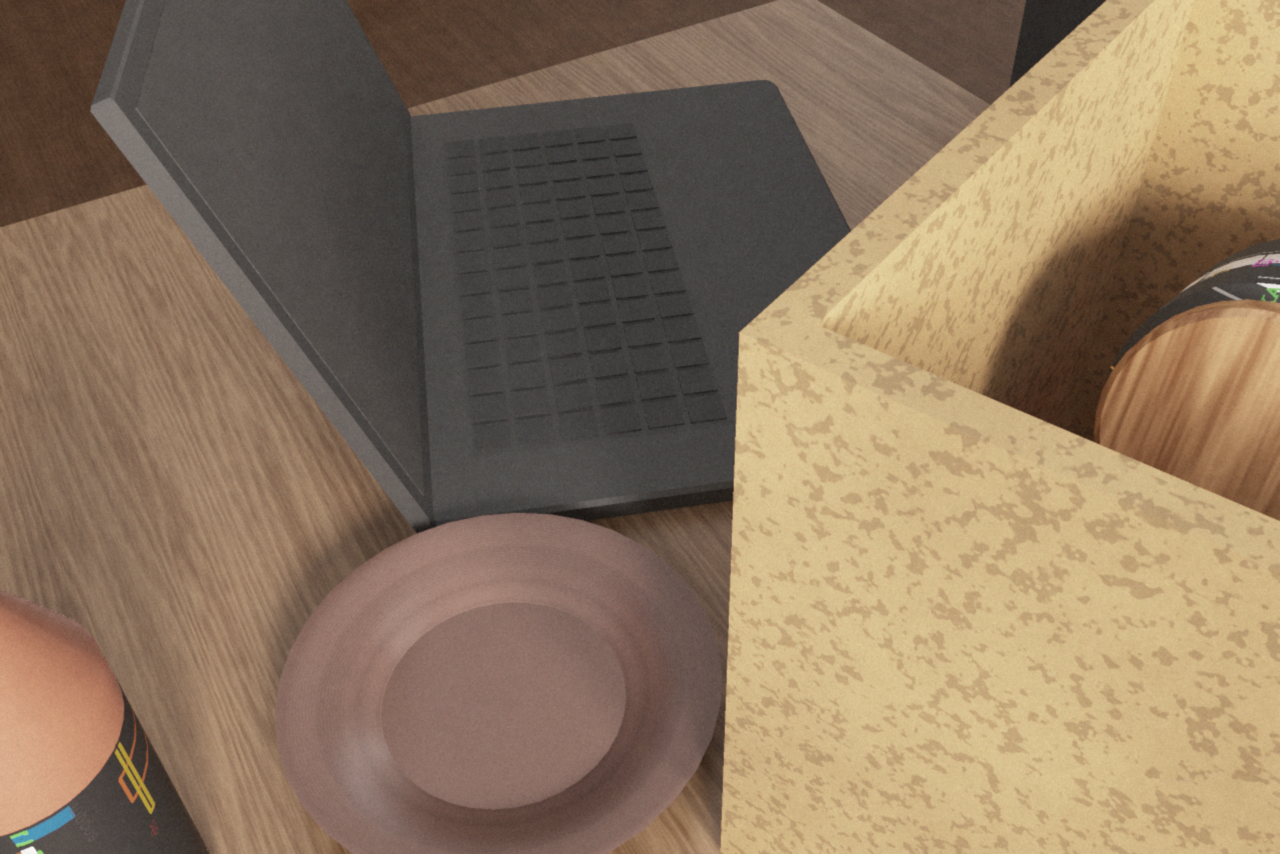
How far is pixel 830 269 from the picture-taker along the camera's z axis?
0.897 ft

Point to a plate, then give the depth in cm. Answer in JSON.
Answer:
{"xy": [499, 692], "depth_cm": 45.2}

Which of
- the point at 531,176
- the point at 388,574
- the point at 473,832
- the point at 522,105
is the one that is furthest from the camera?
the point at 522,105

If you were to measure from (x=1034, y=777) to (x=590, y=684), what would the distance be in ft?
0.669

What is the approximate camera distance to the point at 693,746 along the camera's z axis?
41.8 cm

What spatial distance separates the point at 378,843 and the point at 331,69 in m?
0.381

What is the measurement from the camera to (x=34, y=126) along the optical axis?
2.470 m

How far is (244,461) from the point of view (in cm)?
55.0

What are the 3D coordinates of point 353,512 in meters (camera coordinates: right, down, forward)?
(-0.122, 0.036, 0.526)

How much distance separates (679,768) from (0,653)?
21.3 centimetres

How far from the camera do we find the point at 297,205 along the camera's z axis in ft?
1.585

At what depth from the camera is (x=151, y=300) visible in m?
0.639

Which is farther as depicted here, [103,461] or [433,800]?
[103,461]

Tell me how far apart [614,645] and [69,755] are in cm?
20.7

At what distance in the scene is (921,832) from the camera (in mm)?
325

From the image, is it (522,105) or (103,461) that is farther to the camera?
(522,105)

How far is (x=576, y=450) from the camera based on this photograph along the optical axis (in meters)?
0.532

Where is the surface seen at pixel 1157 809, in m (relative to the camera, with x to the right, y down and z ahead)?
(0.110, 0.081, 0.261)
